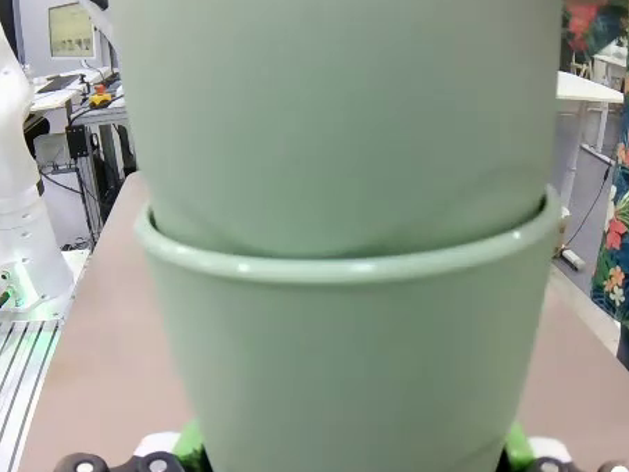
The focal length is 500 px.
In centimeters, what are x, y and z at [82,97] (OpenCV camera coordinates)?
(-121.1, -72.0, 233.3)

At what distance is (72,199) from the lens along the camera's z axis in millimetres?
2329

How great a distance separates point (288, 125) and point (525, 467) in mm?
92

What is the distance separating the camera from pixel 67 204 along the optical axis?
7.669ft

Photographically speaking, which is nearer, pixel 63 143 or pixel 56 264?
pixel 56 264

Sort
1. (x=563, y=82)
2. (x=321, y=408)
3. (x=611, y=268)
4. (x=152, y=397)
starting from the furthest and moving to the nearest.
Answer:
(x=563, y=82) → (x=611, y=268) → (x=152, y=397) → (x=321, y=408)

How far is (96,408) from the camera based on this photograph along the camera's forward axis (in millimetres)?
428

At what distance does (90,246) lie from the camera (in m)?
2.373

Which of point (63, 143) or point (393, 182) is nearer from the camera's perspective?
point (393, 182)

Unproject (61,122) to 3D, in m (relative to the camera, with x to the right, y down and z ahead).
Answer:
(-1.341, -0.600, 2.357)

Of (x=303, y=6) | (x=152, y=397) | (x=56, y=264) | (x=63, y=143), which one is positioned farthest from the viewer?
(x=63, y=143)

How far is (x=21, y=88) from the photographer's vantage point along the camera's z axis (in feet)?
2.209

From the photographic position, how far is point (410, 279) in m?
0.062

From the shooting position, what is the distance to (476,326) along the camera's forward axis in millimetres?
68

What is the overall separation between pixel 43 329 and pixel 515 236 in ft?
2.807

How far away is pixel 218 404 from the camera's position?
0.081 m

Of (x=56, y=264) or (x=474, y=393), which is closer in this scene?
(x=474, y=393)

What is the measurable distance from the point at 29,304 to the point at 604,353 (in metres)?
0.876

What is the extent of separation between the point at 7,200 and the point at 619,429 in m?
0.888

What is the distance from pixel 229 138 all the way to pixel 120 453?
41.2 centimetres

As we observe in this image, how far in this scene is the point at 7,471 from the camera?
495 mm

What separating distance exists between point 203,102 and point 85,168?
8.187ft

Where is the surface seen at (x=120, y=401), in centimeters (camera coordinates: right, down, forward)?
(-18.8, 16.0, 43.7)
